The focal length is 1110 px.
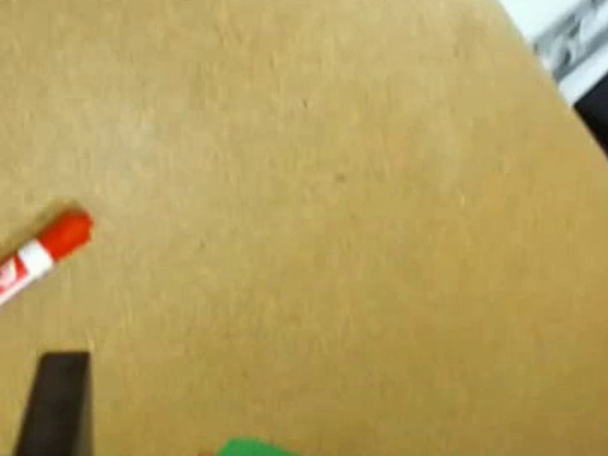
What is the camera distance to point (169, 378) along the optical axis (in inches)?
24.87

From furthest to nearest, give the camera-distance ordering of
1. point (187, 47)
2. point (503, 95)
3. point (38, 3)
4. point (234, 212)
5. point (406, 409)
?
point (406, 409) → point (503, 95) → point (234, 212) → point (187, 47) → point (38, 3)

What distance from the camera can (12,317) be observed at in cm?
56.8

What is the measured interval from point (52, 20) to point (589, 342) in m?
0.451

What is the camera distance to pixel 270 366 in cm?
66.2

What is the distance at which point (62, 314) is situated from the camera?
1.906 ft

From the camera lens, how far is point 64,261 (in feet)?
1.868

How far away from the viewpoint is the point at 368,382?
70.6 cm

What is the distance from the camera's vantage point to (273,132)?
0.597 meters

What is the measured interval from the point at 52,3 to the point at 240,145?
0.428 ft

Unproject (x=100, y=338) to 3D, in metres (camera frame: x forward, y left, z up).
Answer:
(0.598, 0.112, -0.061)

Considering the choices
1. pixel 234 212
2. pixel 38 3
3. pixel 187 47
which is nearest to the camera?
pixel 38 3

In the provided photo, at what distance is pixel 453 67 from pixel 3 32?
0.257 metres

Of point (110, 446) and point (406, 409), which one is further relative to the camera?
point (406, 409)

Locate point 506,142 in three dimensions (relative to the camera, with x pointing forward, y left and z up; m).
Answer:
(0.676, -0.119, 0.050)

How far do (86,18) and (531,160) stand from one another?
0.985ft

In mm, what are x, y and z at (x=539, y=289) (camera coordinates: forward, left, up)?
(741, -152, -40)

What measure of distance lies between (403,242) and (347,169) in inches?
2.69

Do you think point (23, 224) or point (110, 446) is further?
point (110, 446)

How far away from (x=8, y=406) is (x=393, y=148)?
0.850ft

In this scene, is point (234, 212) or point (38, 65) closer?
point (38, 65)

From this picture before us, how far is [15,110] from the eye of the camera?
20.59 inches

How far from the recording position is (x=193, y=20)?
548mm
